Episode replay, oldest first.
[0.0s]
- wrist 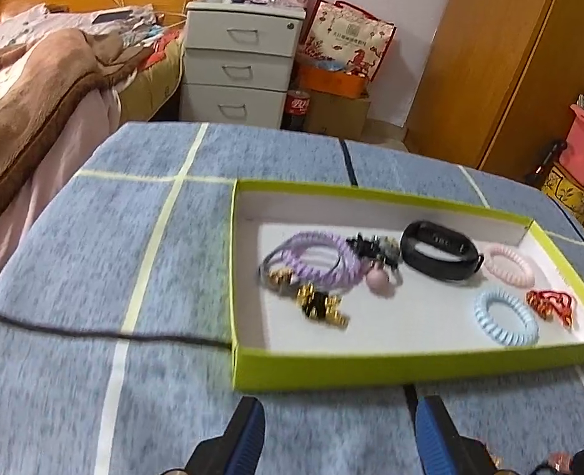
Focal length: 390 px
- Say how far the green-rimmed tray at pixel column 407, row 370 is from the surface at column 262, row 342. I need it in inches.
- 3.1 inches
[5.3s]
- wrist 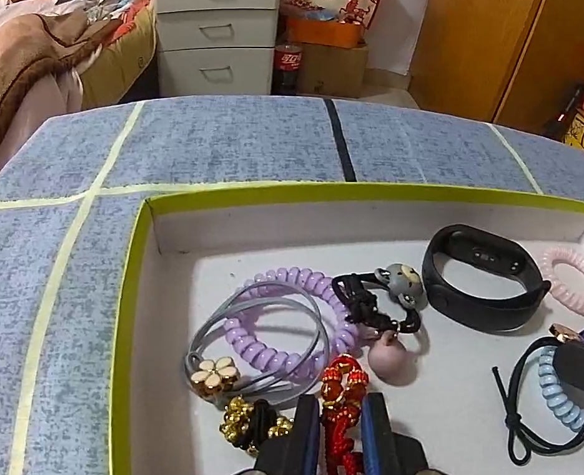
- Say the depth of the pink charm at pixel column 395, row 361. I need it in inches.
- 5.1 inches
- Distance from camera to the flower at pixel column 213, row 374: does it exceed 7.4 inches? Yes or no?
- No
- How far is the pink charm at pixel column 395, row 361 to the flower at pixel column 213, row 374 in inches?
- 2.6 inches
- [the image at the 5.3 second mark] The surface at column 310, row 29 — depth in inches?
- 51.6 inches
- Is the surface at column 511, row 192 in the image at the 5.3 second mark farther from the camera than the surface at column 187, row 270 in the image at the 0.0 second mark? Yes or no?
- No
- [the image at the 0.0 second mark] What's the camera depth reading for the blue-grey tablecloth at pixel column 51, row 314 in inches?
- 7.5 inches
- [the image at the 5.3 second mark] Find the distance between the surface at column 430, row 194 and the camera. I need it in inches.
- 7.2 inches
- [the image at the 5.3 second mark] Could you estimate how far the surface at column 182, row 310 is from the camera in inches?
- 6.1 inches
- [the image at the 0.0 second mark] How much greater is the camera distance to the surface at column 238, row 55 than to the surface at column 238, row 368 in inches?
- 41.7 inches
